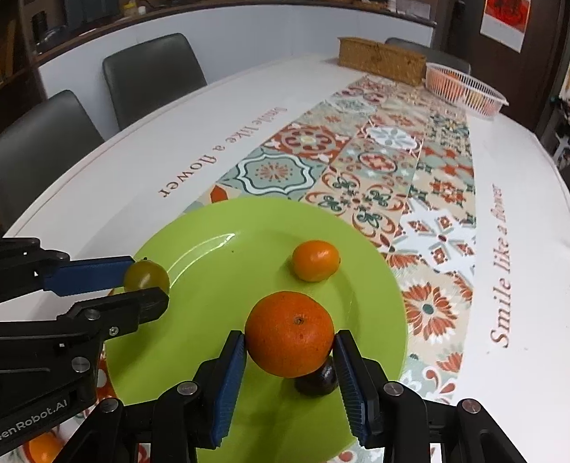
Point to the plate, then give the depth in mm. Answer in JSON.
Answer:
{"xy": [198, 243], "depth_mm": 224}

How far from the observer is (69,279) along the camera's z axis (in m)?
0.108

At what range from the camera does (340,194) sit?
0.945ft

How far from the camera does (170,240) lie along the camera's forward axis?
0.718ft

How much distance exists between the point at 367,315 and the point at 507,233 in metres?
0.245

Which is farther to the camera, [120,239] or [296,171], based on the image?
[296,171]

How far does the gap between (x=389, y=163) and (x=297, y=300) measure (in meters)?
0.283

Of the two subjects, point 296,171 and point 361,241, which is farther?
point 296,171

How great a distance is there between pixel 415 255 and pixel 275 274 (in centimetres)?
13.1

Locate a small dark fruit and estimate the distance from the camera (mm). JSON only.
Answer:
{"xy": [319, 379], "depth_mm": 138}

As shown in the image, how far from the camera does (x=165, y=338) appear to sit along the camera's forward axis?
0.173 metres

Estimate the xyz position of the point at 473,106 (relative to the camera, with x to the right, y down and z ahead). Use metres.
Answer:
(0.512, -0.368, 0.561)

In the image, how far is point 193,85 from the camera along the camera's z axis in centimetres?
92.1

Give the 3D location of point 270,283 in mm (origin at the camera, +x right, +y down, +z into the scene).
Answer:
(-11, 40, 207)

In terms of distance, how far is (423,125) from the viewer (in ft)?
1.453

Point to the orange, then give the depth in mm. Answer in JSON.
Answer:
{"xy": [290, 333], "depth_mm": 106}

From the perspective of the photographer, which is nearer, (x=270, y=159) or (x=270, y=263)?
(x=270, y=263)

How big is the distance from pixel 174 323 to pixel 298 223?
0.130m

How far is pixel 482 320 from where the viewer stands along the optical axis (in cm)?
18.5

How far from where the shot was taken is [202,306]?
194 millimetres
